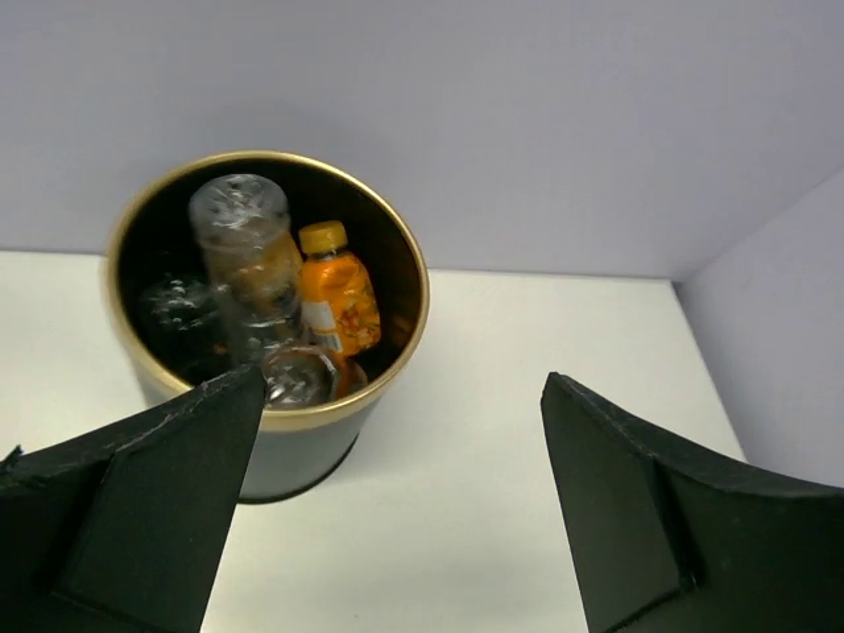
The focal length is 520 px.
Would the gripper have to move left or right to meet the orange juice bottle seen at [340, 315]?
Left
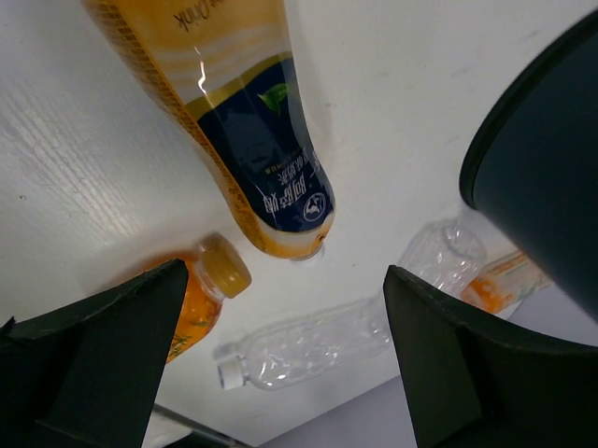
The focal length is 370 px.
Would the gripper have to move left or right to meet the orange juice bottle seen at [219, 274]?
Left
